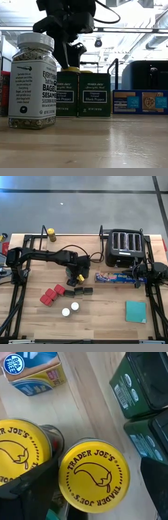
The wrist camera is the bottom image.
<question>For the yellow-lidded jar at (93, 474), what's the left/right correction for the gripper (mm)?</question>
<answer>4 left</answer>
